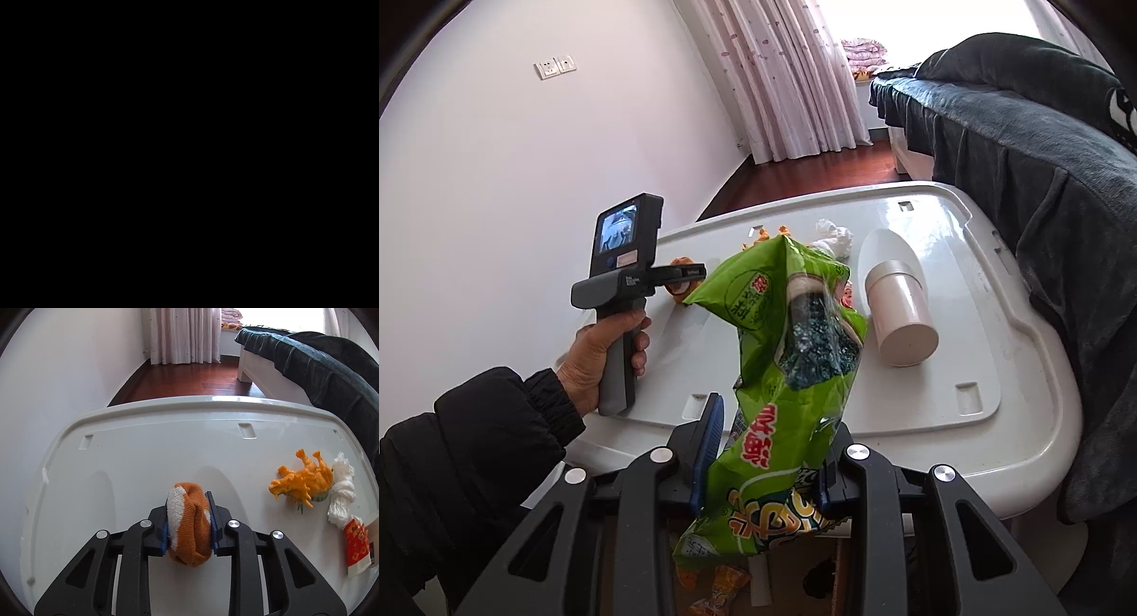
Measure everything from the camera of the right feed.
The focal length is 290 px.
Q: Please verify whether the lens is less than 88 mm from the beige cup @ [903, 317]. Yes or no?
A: No.
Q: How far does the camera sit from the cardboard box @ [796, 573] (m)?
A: 0.356 m from the camera.
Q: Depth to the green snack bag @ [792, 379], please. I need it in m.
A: About 0.072 m.
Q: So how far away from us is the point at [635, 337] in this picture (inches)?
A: 10.7 in or so.
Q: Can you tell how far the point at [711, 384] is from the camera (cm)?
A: About 26.2 cm from the camera.
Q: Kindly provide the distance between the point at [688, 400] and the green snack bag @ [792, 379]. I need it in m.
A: Close to 0.207 m.
